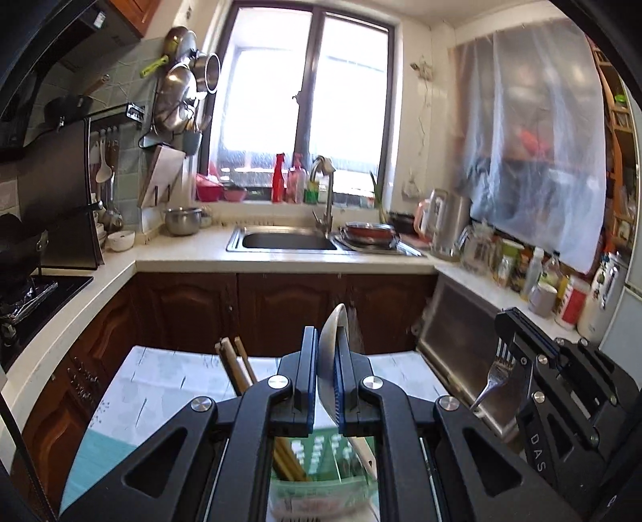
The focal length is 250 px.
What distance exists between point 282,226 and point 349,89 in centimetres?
101.1

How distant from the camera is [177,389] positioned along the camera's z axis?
0.358 metres

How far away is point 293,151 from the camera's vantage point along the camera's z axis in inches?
52.87

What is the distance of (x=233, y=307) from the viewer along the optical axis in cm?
79.8

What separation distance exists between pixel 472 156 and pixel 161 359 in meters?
1.567

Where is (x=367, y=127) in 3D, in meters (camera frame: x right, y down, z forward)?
(0.315, -0.921, 1.364)

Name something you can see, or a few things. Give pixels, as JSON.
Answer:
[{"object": "fork", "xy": [496, 382]}, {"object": "green basket", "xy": [321, 454]}, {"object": "white spoon", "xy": [332, 353]}]

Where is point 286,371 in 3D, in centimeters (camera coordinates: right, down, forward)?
(-1.2, 3.8, 8.9)

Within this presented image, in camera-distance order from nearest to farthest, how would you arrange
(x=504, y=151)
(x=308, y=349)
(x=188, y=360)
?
(x=308, y=349) < (x=188, y=360) < (x=504, y=151)

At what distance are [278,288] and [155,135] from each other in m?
0.788

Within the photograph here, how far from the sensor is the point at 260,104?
1.225 m

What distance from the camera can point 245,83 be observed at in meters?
1.162

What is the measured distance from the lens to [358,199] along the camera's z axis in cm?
140.4

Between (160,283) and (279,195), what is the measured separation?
806 millimetres

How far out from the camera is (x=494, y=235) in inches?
33.98

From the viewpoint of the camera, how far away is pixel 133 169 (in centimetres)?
69.5

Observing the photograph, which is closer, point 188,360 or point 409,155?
point 188,360

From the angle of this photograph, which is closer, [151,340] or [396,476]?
[396,476]
